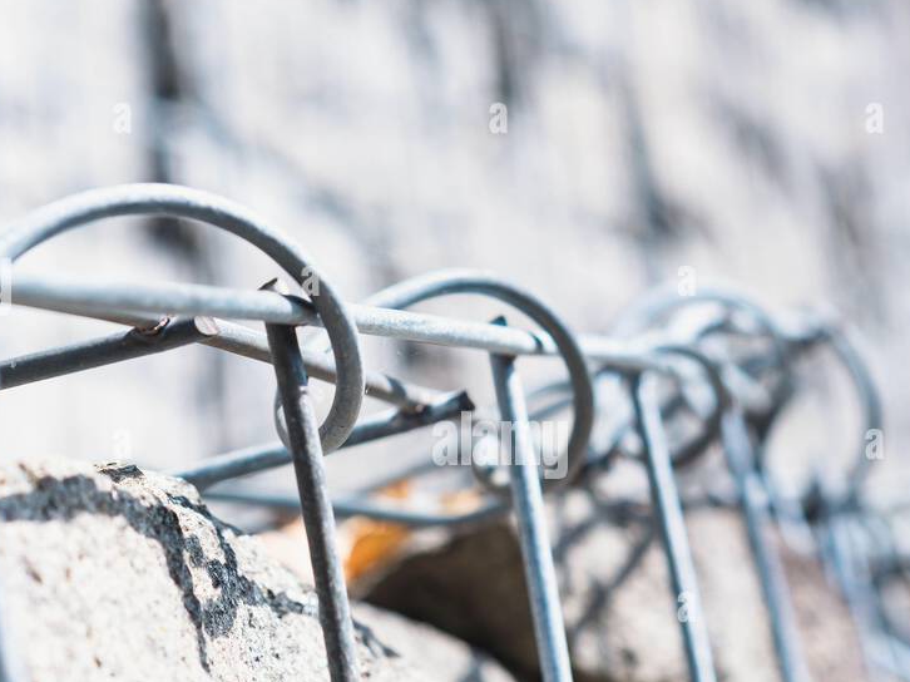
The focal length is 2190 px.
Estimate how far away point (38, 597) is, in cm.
36.3
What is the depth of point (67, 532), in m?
0.374
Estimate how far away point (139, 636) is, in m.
0.378
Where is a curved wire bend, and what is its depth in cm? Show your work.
Location: (240, 230)
Edges: (64, 197), (364, 360)
Apparent size = sqrt((364 - 64)^2 + (360 - 197)^2) = 341 px
True size: about 5.7 cm
Depth = focal length * true size / apparent size = 2190 * 5.7 / 341 = 36.6 cm
